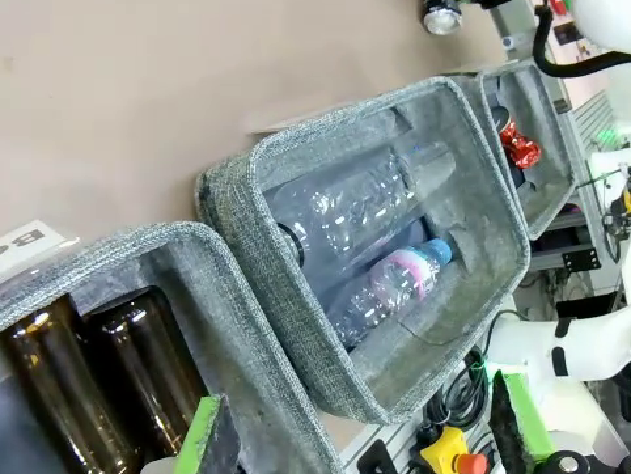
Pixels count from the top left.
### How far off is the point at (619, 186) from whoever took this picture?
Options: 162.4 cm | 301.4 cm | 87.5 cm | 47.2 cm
162.4 cm

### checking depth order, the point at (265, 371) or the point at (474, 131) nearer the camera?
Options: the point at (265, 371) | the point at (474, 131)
the point at (265, 371)

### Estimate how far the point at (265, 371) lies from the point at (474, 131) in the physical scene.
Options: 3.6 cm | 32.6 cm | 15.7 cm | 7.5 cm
32.6 cm

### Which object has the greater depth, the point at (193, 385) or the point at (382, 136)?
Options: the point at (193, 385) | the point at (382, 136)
the point at (382, 136)

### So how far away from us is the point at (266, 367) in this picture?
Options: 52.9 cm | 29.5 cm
29.5 cm

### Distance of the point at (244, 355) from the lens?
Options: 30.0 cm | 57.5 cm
30.0 cm

